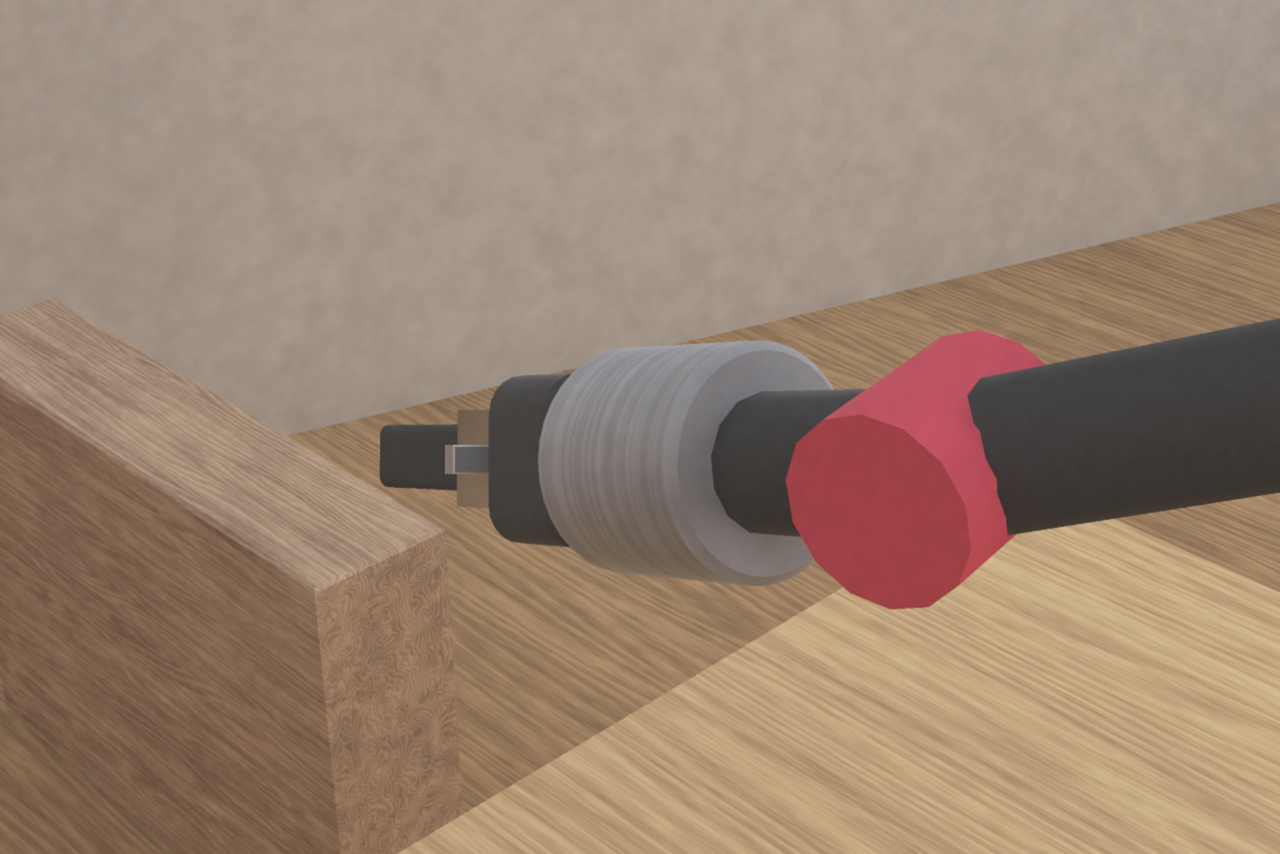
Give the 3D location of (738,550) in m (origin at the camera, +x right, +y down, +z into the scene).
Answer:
(0.029, 0.036, 0.588)

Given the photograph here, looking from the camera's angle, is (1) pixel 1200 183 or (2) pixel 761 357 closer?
(2) pixel 761 357

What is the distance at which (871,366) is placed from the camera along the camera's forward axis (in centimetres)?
326.6

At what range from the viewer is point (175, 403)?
82.29 inches

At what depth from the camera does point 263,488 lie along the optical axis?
1939mm

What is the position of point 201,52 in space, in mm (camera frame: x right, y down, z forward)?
(-599, -511, 2751)

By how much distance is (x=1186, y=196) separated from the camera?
3.731m

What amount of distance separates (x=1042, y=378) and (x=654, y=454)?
12.1 centimetres

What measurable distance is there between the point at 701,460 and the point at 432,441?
0.569 ft

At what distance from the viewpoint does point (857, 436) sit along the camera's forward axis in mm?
511

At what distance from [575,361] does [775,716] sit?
2137 millimetres

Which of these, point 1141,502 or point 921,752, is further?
point 921,752

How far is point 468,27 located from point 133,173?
1.717 feet

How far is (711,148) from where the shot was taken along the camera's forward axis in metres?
3.202

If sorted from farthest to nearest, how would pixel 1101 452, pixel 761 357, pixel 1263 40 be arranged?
pixel 1263 40 → pixel 761 357 → pixel 1101 452

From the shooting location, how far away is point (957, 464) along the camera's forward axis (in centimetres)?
50.1

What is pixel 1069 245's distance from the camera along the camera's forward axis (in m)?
3.650

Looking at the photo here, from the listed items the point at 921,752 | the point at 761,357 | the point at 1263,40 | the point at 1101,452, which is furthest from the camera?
the point at 1263,40

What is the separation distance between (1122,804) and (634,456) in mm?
591

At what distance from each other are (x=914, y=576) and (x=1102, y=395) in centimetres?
6.7

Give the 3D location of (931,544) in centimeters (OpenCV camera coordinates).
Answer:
(7.4, 3.0, 51.0)

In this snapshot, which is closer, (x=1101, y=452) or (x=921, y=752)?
(x=1101, y=452)

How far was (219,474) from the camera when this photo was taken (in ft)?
6.440
